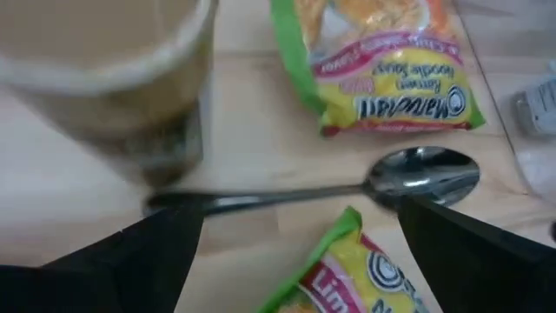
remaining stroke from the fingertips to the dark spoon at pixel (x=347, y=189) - 7.2 centimeters.
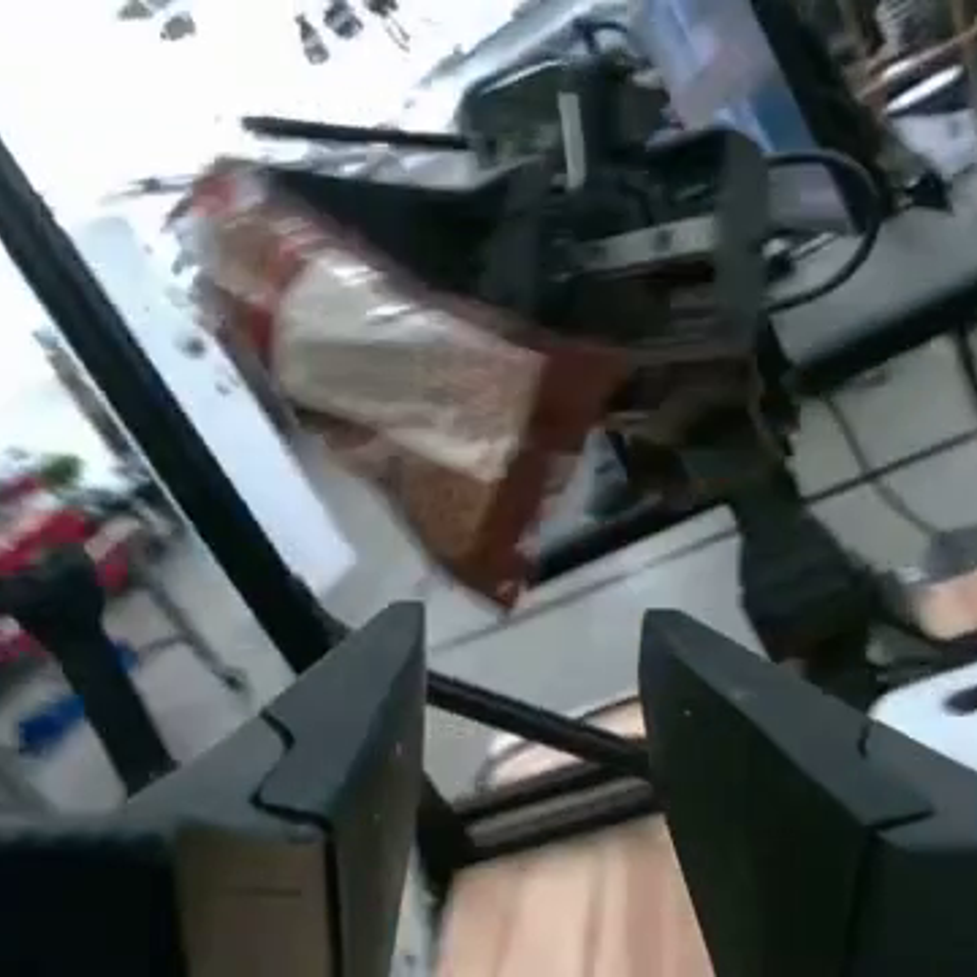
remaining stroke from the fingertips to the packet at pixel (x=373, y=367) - 9.5 centimeters.
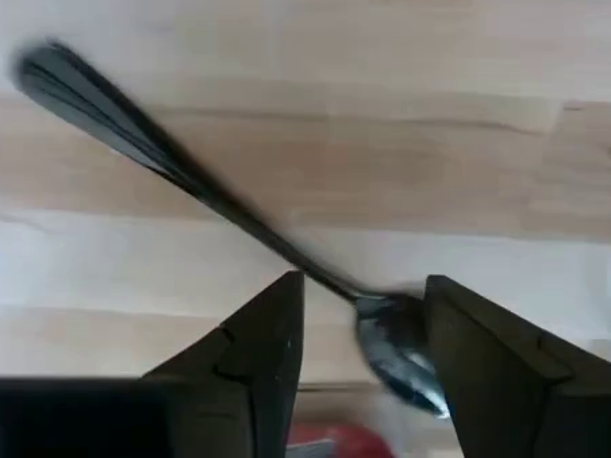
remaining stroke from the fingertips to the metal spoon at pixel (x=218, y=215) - 2.9 centimeters.
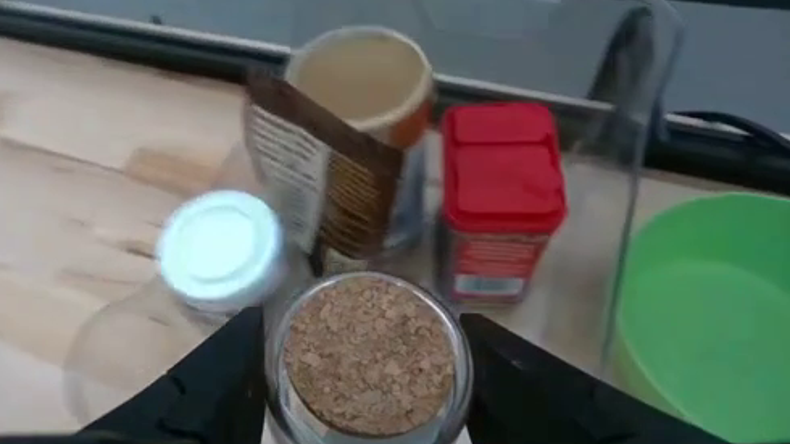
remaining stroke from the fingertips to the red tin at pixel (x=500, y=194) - 11.0 centimeters.
